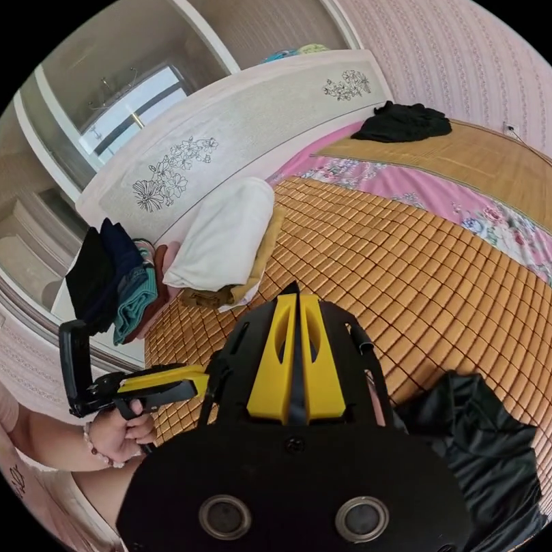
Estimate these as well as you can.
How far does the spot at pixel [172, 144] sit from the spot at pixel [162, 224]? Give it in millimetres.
Straight line: 438 millimetres.
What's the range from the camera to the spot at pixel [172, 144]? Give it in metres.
Roughly 0.784 metres.
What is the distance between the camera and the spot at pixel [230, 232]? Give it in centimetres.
51.7 centimetres, roughly.
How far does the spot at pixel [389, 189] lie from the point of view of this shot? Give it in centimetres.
It's about 57.0 centimetres away.
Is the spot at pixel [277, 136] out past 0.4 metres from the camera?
Yes.
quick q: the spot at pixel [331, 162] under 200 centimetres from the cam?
Yes.
